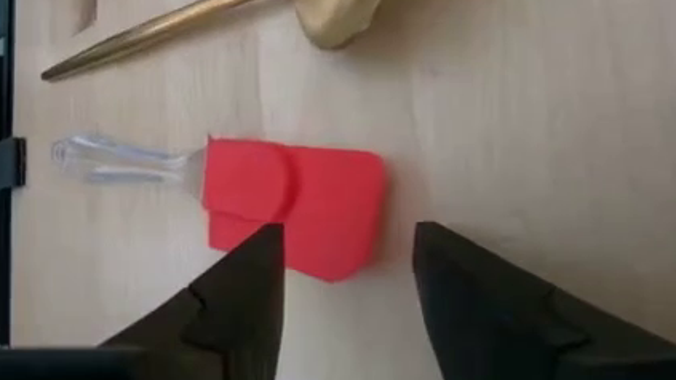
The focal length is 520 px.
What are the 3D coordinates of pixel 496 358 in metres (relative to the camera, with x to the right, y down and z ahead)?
(0.022, 0.023, 0.075)

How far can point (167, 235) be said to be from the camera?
0.554ft

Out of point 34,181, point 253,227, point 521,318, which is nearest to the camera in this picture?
point 521,318

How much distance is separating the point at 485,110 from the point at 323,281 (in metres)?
0.06

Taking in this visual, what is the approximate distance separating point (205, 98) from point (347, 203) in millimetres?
69

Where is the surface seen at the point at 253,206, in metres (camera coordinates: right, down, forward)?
(-0.021, 0.004, 0.124)

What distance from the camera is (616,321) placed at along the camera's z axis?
0.07 metres

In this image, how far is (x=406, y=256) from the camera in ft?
0.37

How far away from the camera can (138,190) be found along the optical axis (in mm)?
180

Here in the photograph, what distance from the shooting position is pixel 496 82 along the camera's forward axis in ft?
0.33

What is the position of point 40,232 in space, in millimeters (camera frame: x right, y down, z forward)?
(-138, 20, 233)

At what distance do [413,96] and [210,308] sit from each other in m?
0.07

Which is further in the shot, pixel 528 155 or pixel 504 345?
pixel 528 155

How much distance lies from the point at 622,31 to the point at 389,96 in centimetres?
4.6

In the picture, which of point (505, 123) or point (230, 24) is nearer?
point (505, 123)

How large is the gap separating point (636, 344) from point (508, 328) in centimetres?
1.4

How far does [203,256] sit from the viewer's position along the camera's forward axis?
156mm

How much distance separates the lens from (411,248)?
11.3 centimetres

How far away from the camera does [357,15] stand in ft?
0.34

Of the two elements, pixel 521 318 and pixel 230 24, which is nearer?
pixel 521 318

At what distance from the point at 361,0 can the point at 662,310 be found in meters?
0.07

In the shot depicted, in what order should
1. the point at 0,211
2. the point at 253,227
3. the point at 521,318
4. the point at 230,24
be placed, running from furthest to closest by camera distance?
the point at 0,211, the point at 230,24, the point at 253,227, the point at 521,318

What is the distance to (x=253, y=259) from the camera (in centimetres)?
8.5
